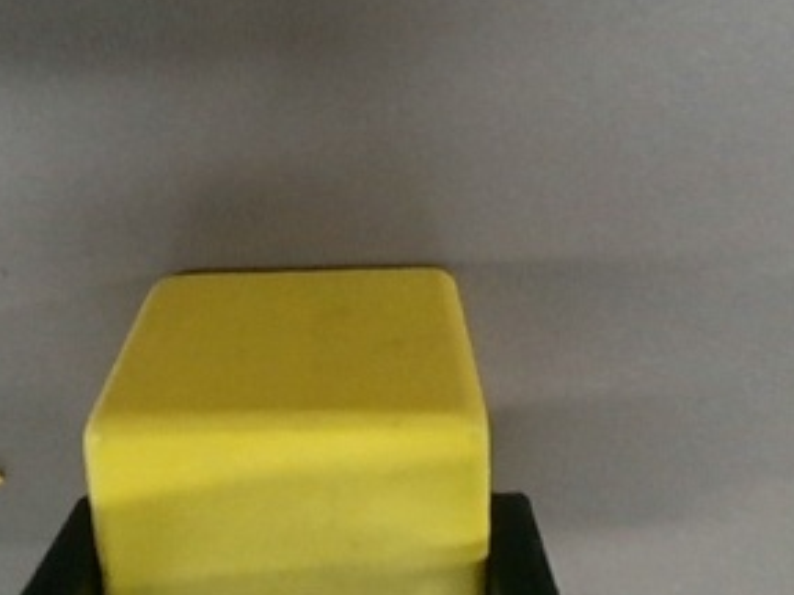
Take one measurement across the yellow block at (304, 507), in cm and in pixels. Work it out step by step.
True span: about 4.8 cm
Opposite edges: (96, 513), (487, 502)
Span in the image = sqrt((487 - 96)^2 + (513 - 502)^2) = 391 px
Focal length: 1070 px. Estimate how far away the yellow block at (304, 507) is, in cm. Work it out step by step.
Depth = focal length * true span / span in the image = 1070 * 4.8 / 391 = 13.1 cm
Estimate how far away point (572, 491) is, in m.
0.189
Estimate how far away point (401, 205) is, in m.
0.174
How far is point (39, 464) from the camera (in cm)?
18.5
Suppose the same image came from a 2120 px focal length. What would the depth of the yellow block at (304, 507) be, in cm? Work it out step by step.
Depth = focal length * true span / span in the image = 2120 * 4.8 / 391 = 26.0 cm
